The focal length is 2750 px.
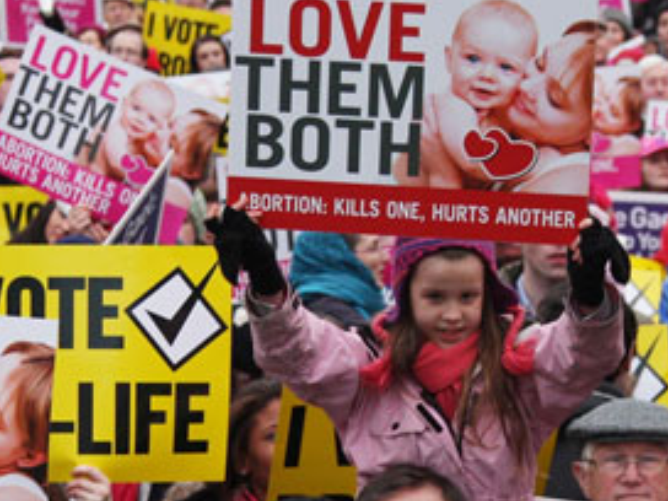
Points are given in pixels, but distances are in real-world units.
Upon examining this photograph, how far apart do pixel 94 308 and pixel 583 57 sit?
1.79 meters

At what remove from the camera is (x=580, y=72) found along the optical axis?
5.92 m

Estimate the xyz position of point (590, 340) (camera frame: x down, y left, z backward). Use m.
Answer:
(0.18, -0.50, -5.39)

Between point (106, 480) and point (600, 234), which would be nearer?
point (600, 234)

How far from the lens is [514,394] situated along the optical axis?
18.4 ft

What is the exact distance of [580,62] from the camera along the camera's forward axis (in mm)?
5929

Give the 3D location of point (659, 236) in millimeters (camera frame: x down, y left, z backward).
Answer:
(-59, -1397, -11772)

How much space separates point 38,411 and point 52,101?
474 cm

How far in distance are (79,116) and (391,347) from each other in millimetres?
5505

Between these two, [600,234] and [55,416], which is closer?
[600,234]

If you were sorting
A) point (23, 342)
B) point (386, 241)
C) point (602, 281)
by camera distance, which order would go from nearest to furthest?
point (602, 281), point (23, 342), point (386, 241)

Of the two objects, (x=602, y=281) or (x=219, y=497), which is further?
(x=219, y=497)

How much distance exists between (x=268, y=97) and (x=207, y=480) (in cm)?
131

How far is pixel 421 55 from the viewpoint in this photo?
606 cm

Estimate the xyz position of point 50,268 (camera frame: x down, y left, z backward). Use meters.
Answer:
(0.05, 0.73, -7.19)

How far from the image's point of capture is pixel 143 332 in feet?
23.4

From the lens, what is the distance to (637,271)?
10.0m

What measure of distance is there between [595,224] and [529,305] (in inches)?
133

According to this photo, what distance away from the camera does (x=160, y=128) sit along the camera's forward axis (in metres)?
11.1

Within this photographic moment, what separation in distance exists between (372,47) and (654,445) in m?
1.37

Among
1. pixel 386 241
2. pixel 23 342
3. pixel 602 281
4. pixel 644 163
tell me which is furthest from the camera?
pixel 644 163

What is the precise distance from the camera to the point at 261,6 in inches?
244

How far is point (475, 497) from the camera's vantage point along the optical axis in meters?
5.58
